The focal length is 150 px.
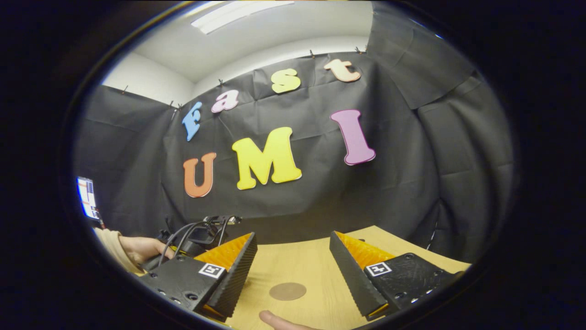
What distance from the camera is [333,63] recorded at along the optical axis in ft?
2.710

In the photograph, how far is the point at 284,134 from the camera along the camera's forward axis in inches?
30.71

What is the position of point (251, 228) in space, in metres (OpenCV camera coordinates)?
(-0.216, 0.342, 0.671)

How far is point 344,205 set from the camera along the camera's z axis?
0.637 m

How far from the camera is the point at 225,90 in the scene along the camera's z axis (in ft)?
3.420

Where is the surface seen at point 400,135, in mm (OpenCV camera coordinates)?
(547, -195, 589)

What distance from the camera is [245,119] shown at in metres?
0.873

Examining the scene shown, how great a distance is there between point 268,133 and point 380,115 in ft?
2.086

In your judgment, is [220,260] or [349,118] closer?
[220,260]

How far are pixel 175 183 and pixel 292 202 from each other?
902 mm

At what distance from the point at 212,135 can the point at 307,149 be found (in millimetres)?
694

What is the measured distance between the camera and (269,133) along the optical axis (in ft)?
2.637

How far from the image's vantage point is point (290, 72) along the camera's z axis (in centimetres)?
92.2

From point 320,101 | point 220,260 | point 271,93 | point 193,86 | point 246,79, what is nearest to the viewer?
point 220,260

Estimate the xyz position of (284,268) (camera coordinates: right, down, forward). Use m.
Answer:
(-0.035, 0.406, 0.410)

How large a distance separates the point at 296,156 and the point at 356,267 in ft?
2.213

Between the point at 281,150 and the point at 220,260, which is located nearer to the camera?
the point at 220,260

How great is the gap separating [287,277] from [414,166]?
769 mm

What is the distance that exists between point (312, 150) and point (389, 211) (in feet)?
1.717

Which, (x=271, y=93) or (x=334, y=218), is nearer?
(x=334, y=218)

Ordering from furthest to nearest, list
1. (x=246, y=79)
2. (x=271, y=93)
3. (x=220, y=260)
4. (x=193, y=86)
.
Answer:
(x=193, y=86) > (x=246, y=79) > (x=271, y=93) > (x=220, y=260)

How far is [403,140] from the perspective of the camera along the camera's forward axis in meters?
0.581

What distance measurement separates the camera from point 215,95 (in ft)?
3.470
